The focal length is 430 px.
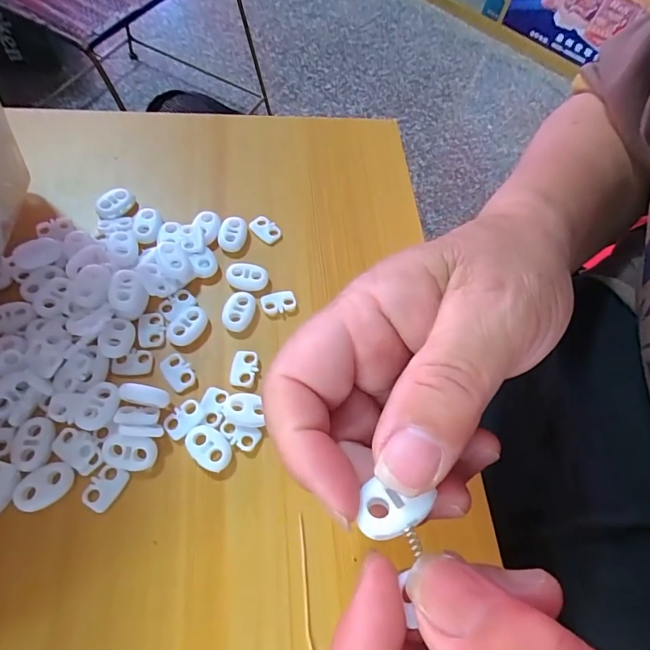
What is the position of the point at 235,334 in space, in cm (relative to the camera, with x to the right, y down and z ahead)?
(-4.6, 0.5, 22.1)

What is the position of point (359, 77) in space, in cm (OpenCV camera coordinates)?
(9.8, -70.0, 121.9)

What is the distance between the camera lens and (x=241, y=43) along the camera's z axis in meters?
1.246

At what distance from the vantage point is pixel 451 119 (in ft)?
3.798

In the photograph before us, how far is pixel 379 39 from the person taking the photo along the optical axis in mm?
1326

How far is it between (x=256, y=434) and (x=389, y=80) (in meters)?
1.290

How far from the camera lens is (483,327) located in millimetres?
114

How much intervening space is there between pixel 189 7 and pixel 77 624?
168.7 centimetres

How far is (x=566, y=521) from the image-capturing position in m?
0.204

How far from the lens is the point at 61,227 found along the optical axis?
23.7 centimetres

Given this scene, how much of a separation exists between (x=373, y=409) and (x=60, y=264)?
189 millimetres

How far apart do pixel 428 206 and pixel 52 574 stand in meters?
0.974

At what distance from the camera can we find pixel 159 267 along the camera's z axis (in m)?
0.224

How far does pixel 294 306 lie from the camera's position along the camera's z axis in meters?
0.229

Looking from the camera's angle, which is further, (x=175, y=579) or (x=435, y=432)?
(x=175, y=579)

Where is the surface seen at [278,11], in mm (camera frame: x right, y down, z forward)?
(-150, -1017, 1400)

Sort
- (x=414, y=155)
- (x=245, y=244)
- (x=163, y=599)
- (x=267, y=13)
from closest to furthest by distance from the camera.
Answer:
1. (x=163, y=599)
2. (x=245, y=244)
3. (x=414, y=155)
4. (x=267, y=13)

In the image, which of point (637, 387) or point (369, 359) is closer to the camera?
point (369, 359)

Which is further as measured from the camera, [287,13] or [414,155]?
[287,13]

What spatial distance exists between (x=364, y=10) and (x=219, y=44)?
0.493 metres

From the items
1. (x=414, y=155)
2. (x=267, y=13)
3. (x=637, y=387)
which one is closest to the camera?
(x=637, y=387)

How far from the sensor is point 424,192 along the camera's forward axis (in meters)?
1.015

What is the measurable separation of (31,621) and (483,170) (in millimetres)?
1155
